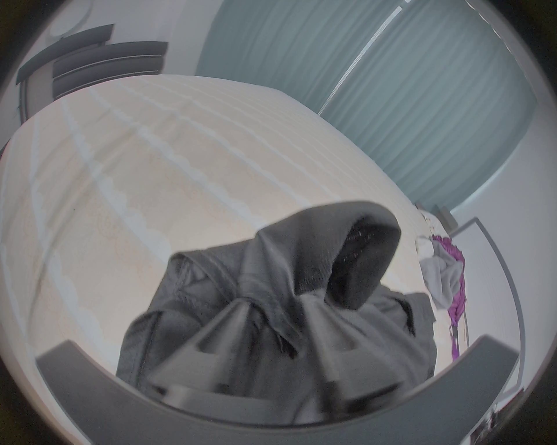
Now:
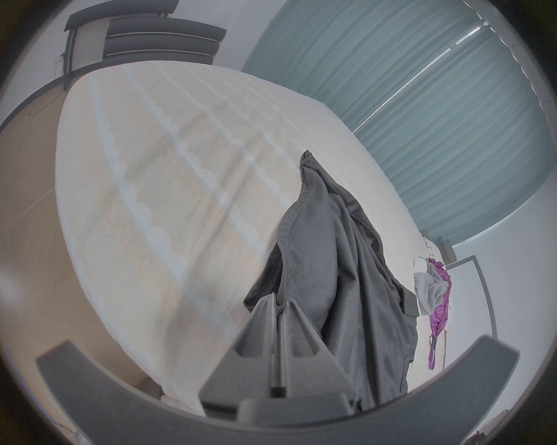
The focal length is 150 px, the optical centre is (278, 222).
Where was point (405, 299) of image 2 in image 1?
[413, 315]
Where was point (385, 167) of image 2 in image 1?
[361, 143]
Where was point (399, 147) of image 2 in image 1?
[372, 118]
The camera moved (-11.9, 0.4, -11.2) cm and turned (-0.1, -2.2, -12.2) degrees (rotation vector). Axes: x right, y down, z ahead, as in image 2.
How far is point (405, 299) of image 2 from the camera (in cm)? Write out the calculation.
Same point in image 1: (413, 315)
Lens distortion: too large to triangulate
Depth ≈ 27.0 cm
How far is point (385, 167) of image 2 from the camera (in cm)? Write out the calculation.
Same point in image 1: (361, 143)
Lens distortion: too large to triangulate
Depth ≈ 123.3 cm
